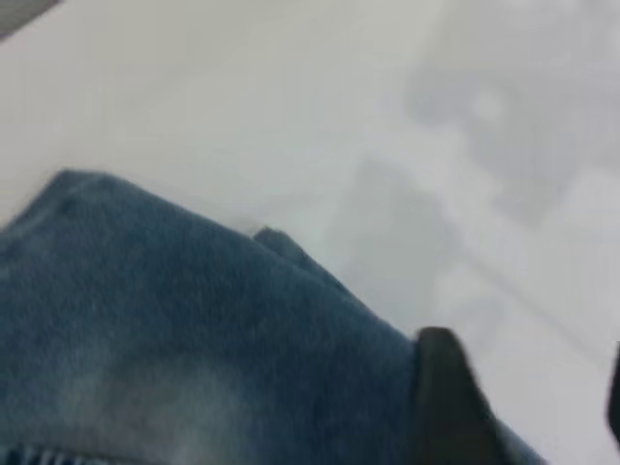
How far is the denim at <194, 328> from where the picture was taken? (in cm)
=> 23.4 centimetres from the camera.
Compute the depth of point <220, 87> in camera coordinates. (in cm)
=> Looks like 28.8 centimetres.
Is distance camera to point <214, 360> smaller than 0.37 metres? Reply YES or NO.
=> YES
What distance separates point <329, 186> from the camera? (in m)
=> Close to 0.282 metres.
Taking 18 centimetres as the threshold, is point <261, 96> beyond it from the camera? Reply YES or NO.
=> YES
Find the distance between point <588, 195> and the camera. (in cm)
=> I'd say 30.8 centimetres.
